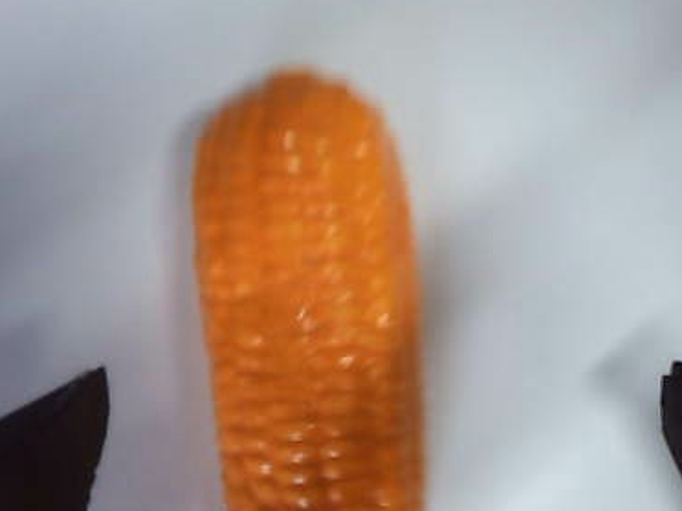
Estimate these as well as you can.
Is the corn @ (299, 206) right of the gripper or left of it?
Left.
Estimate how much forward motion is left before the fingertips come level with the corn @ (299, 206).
5.0 centimeters.
